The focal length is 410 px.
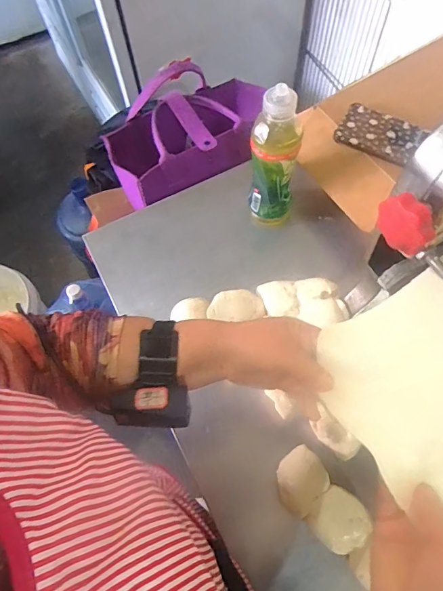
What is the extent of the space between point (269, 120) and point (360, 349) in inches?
12.38

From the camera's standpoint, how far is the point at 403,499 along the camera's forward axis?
0.319m

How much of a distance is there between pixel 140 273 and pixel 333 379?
1.269 feet

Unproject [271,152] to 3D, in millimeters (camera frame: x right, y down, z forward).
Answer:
(65, -187, 538)

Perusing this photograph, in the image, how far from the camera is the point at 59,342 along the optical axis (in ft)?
1.218

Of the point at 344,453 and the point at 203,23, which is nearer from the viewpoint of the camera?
the point at 344,453

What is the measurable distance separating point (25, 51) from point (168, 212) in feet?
6.170

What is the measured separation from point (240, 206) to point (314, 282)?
20.5 centimetres

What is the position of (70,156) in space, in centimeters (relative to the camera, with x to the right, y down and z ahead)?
(-65.5, -60.2, 177.7)

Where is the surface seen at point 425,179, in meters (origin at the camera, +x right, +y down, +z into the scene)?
(0.150, -0.085, 0.301)

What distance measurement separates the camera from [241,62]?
1343 mm

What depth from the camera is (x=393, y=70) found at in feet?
2.281

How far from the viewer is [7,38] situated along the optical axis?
1996 millimetres

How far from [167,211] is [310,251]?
251 millimetres

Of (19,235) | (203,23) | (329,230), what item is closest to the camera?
(329,230)

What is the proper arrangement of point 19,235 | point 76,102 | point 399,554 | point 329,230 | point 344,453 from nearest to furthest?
point 399,554 < point 344,453 < point 329,230 < point 19,235 < point 76,102

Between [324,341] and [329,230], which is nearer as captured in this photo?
[324,341]

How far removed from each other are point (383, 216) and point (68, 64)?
7.246ft

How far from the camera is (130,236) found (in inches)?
26.63

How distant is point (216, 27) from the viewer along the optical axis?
47.23 inches

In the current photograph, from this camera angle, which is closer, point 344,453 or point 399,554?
point 399,554

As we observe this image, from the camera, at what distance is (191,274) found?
65.7 cm

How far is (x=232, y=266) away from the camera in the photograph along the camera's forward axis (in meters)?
0.663
